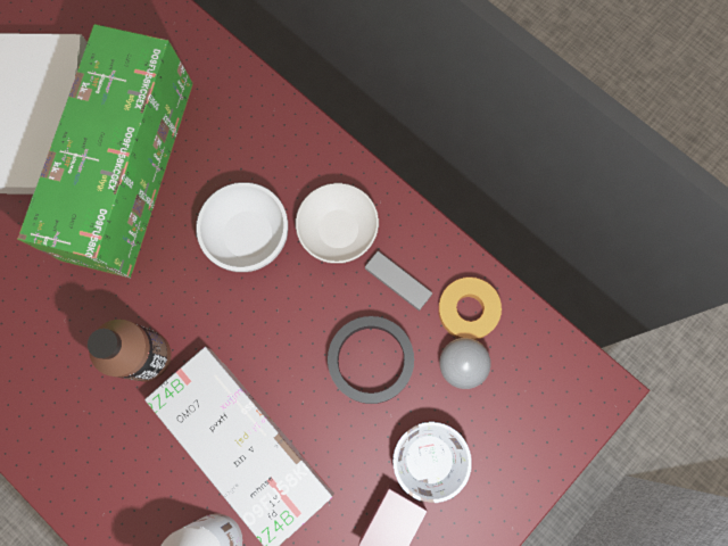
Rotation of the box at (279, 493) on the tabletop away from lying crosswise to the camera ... 48°
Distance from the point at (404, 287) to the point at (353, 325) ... 76 millimetres
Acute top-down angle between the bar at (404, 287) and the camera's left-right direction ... 39°
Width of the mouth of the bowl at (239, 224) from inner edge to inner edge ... 97 millimetres
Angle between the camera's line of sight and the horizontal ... 78°
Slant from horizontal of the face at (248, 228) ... 0°
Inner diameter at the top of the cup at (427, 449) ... 75 millimetres
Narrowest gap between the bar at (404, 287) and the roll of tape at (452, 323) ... 11 millimetres
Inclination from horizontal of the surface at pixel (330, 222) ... 0°
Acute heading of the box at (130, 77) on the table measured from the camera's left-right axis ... 76°
